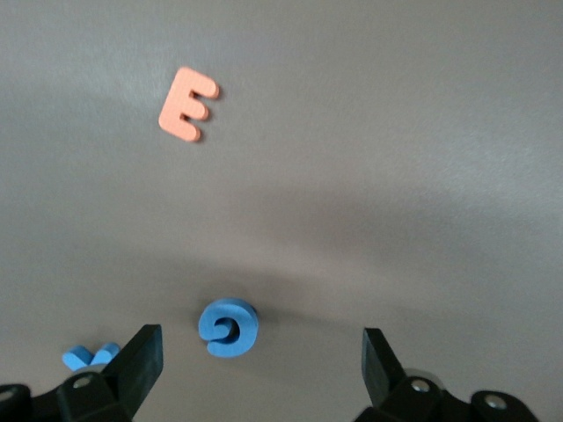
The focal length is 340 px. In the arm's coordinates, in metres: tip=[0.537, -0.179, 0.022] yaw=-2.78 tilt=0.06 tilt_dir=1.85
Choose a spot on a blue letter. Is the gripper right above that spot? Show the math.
Blue letter: at (227, 325)
Where the gripper would land: (266, 317)
Error right in the picture ≈ -0.021 m
Error up in the picture ≈ -0.003 m
Picture right, in the arm's axes = (cos(yaw), sin(yaw)) = (cos(-2.78), sin(-2.78)) = (-0.935, -0.354)
Picture up, in the arm's axes = (-sin(yaw), cos(yaw)) = (0.354, -0.935)
Move = error right × picture right + error up × picture up = -0.021 × (-0.935, -0.354) + (-0.003) × (0.354, -0.935) = (0.019, 0.010) m
New position = tip + move = (0.537, -0.179) + (0.019, 0.010) = (0.556, -0.169) m
Length of the move = √(0.019² + 0.010²) = 0.021 m
Lined up (within 0.02 m)? 0.021 ≥ 0.02, so no
